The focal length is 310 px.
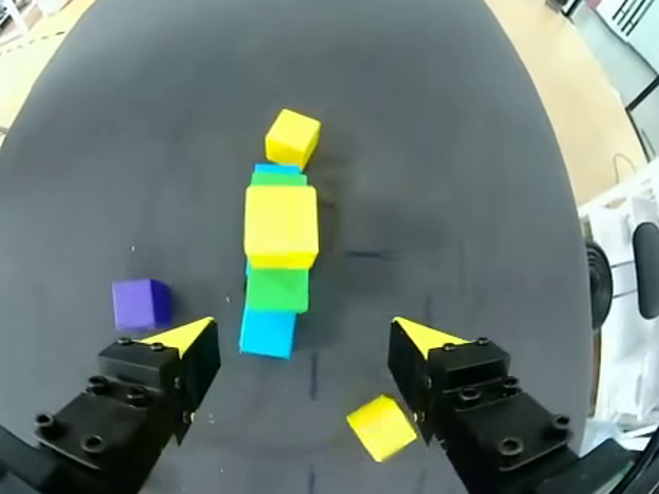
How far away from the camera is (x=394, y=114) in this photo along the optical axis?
25.7cm

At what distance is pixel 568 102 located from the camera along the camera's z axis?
57.50 inches

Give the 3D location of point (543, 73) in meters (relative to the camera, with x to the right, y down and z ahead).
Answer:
(1.527, -1.151, 1.501)

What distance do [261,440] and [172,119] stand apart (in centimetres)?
26.4

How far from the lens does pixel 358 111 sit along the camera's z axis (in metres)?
0.252

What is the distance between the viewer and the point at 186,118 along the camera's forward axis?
0.228m

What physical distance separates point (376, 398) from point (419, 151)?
20.1cm

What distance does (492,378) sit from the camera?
6.9 centimetres

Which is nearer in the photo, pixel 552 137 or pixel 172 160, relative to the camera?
pixel 172 160

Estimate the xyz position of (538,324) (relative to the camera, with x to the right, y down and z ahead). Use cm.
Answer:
(18.7, 7.5, 22.3)

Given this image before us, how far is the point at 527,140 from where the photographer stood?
0.908ft

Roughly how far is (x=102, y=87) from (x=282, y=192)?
27.7 cm

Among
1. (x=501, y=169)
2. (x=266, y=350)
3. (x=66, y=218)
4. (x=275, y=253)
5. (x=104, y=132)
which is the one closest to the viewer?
(x=275, y=253)

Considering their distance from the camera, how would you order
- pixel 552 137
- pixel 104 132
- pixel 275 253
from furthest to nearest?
pixel 552 137 > pixel 104 132 > pixel 275 253

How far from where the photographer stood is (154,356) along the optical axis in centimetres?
7.0

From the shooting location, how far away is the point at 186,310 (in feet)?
0.629

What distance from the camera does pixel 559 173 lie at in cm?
27.3

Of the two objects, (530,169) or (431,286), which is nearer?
(431,286)

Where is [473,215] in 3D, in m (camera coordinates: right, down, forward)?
(0.123, -0.024, 0.241)

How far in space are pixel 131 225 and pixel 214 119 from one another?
11.2 centimetres

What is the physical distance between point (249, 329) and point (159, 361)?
0.100 metres

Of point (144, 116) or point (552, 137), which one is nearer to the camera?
point (144, 116)

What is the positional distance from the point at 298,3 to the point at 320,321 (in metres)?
0.358
